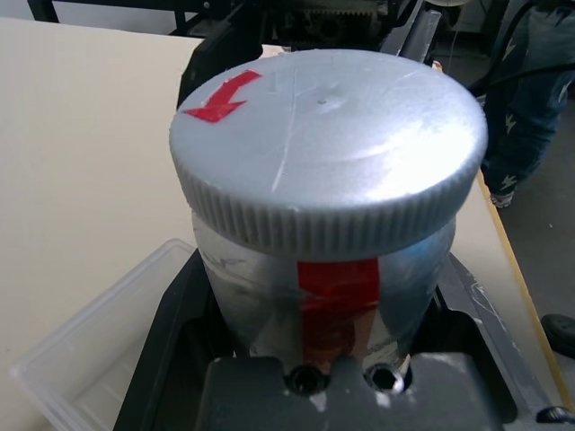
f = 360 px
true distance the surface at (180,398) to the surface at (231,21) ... 18 centimeters
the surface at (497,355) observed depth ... 7 centimeters
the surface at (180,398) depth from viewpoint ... 7 centimeters
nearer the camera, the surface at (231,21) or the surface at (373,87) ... The surface at (373,87)
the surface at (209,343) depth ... 8 centimeters
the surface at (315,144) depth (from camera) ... 6 centimeters
